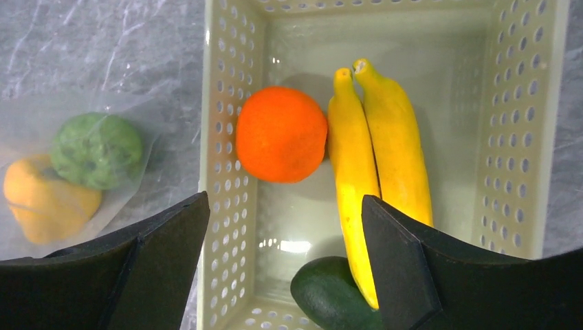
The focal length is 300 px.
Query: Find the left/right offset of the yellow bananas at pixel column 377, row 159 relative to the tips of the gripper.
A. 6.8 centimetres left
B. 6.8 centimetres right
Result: B. 6.8 centimetres right
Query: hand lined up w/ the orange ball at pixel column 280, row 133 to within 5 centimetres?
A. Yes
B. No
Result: A. Yes
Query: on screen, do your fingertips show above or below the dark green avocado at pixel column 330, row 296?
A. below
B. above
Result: B. above
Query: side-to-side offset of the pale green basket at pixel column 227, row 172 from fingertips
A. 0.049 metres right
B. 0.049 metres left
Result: B. 0.049 metres left
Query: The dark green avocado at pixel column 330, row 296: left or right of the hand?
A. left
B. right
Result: B. right
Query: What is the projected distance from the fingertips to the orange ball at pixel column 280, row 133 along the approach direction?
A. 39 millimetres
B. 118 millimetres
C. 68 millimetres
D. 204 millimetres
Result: C. 68 millimetres
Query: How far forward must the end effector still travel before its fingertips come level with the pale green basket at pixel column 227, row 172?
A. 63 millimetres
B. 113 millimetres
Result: A. 63 millimetres
